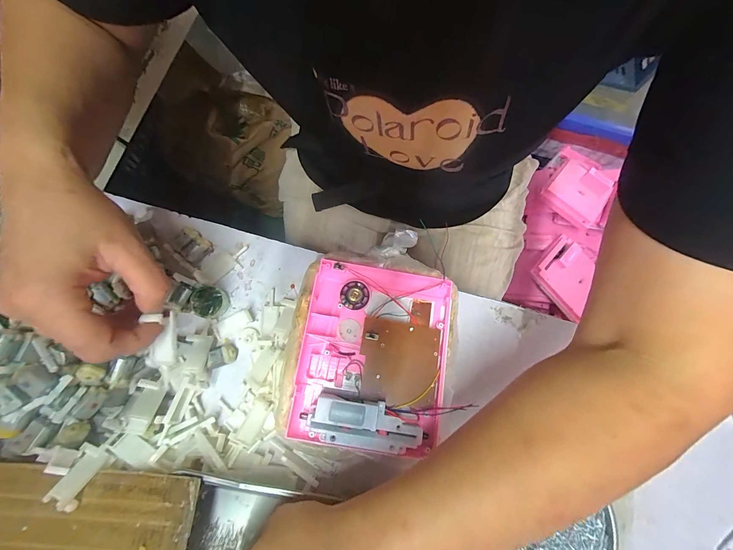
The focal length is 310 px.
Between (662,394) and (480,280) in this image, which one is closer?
(662,394)

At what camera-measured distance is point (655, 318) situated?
167 millimetres

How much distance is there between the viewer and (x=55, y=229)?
0.581 feet

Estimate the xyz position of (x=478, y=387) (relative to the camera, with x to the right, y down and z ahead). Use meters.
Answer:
(0.116, 0.117, 0.325)

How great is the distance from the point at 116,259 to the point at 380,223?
0.303 m

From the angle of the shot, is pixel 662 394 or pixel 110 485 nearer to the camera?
pixel 662 394

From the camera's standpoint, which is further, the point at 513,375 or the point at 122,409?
the point at 513,375

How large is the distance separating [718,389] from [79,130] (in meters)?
0.412

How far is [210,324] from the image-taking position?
322mm

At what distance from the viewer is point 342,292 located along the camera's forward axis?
307 millimetres

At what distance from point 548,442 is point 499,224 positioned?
1.099 ft

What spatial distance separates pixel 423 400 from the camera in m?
0.284

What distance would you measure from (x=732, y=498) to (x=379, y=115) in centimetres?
49.7

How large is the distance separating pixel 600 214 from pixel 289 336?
2.543 ft

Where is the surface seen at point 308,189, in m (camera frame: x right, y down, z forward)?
(-0.081, -0.119, 0.439)

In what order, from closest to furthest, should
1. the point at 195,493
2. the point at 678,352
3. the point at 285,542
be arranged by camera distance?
the point at 678,352
the point at 285,542
the point at 195,493

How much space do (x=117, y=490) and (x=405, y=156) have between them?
361 mm

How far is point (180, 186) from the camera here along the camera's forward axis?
0.834 metres

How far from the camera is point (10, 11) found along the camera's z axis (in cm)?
24.8

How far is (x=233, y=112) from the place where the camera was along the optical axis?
2.937 feet

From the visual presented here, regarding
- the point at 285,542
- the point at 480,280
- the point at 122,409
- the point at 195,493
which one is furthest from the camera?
the point at 480,280

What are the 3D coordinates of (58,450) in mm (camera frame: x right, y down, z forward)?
(-244, 139, 249)

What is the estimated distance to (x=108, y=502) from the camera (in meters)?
0.249
